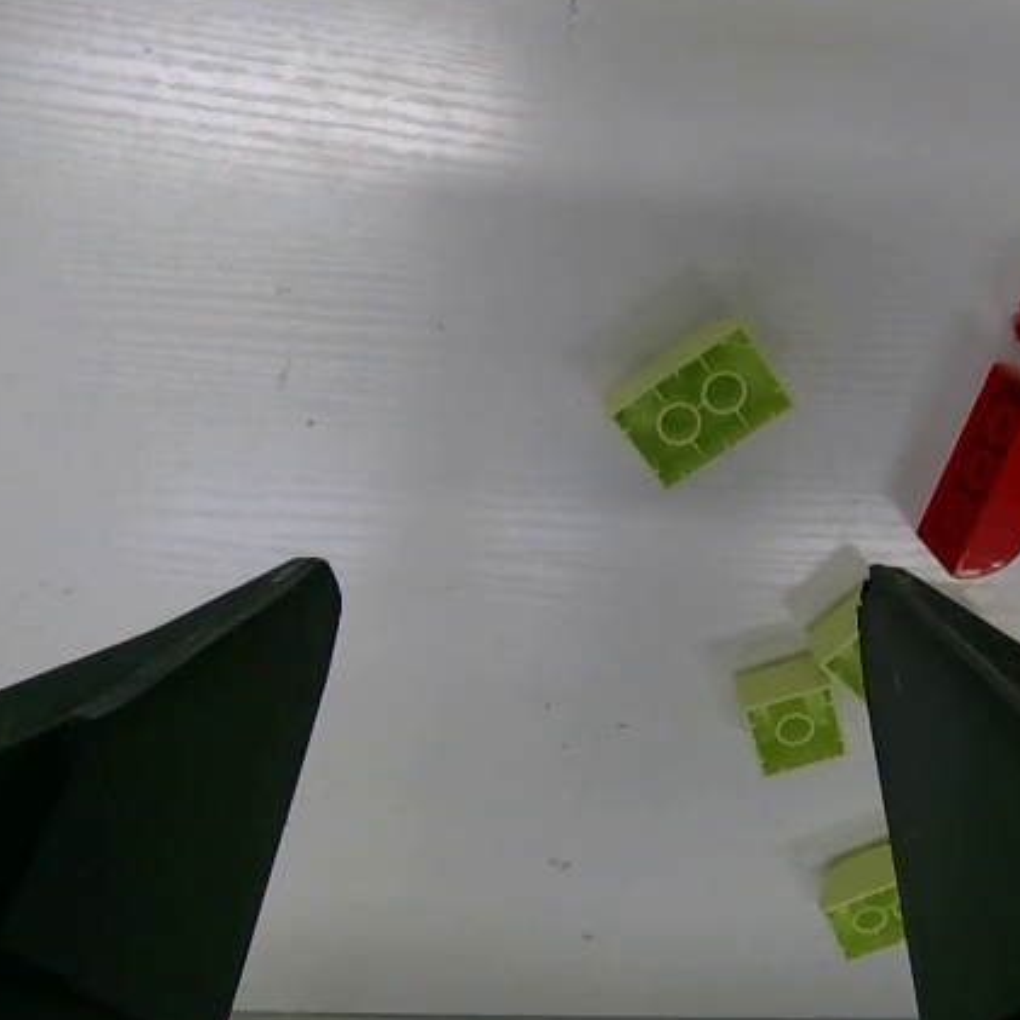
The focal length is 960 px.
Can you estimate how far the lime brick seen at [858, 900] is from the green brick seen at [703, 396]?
0.208 meters.

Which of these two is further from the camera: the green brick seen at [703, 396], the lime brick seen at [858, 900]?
The lime brick.

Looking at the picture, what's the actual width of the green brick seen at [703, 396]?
0.045 meters.

